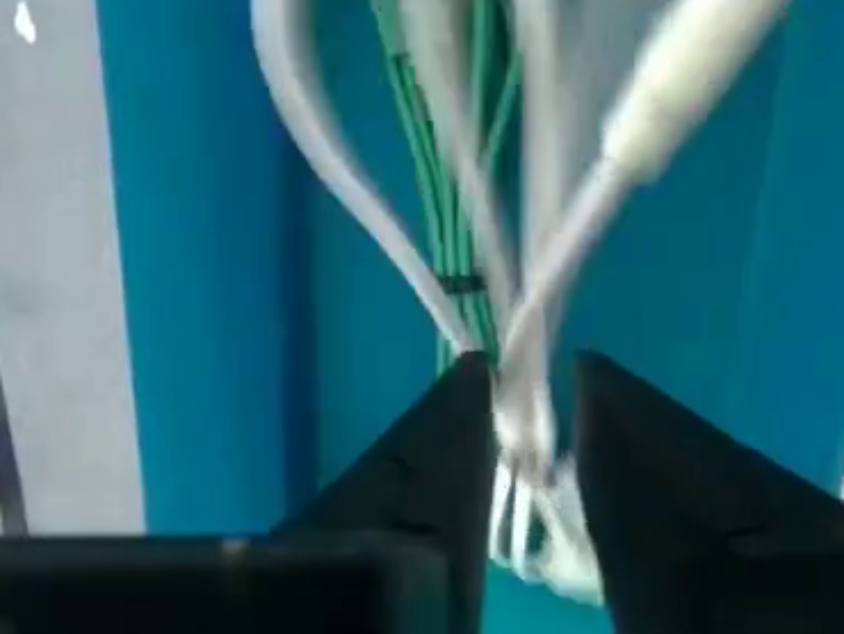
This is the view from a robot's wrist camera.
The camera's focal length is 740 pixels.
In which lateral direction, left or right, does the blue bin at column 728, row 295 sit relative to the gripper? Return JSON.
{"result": "right"}
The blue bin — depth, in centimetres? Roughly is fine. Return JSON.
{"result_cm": 17}
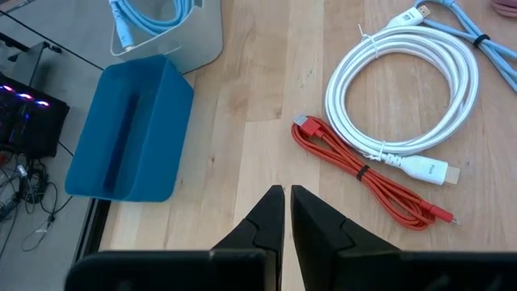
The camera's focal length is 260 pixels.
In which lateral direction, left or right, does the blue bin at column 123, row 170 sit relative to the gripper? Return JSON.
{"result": "left"}
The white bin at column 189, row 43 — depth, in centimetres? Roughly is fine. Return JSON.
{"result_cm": 36}
